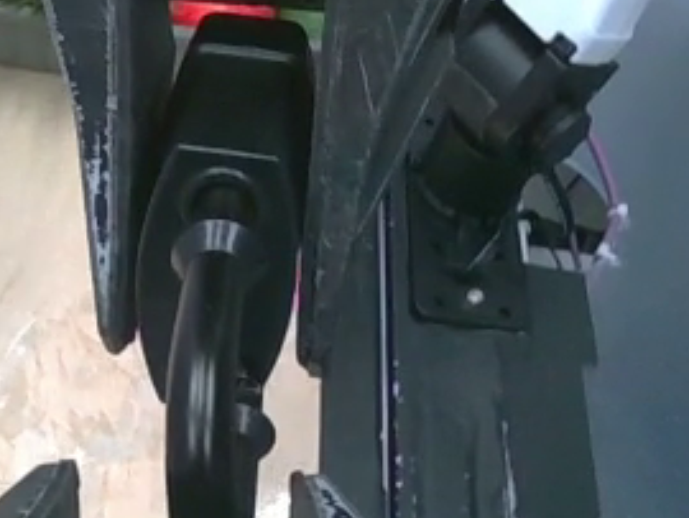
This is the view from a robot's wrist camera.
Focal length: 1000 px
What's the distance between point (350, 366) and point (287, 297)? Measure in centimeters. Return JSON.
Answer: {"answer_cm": 39.4}
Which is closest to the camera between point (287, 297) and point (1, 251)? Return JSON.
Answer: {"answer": "point (287, 297)"}
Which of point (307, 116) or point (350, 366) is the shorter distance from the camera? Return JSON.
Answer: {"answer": "point (307, 116)"}
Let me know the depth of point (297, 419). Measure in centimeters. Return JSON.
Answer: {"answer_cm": 52.6}
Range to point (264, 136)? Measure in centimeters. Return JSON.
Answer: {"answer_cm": 16.4}
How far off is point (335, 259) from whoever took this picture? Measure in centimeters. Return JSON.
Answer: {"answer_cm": 16.5}
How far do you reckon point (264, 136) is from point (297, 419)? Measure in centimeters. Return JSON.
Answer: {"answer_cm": 37.8}
